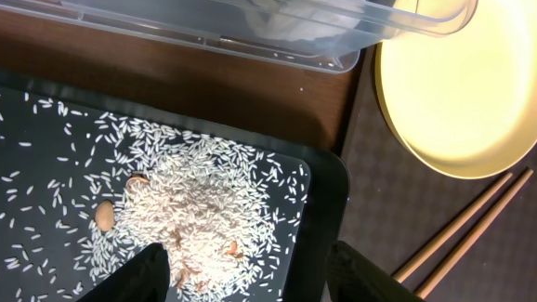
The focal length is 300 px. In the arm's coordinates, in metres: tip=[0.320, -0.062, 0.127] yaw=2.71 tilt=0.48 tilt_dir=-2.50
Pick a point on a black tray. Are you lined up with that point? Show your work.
Black tray: at (0, 169)
Where the gripper would land: (199, 190)
Offset right in the picture ≈ -0.129 m
Offset up in the picture ≈ 0.017 m
Picture right, in the arm's axes = (cos(yaw), sin(yaw)) = (cos(2.71), sin(2.71)) = (-0.908, 0.418)
Picture up, in the arm's axes = (-sin(yaw), cos(yaw)) = (-0.418, -0.908)
Move = offset right × picture right + offset up × picture up = -0.129 × (-0.908, 0.418) + 0.017 × (-0.418, -0.908) = (0.110, -0.069) m
Goal = tip + move = (0.320, -0.062) + (0.110, -0.069) = (0.430, -0.131) m
Distance to move = √(0.110² + (-0.069)²) = 0.130 m
Lined up (within 0.02 m)? 0.130 ≥ 0.02, so no
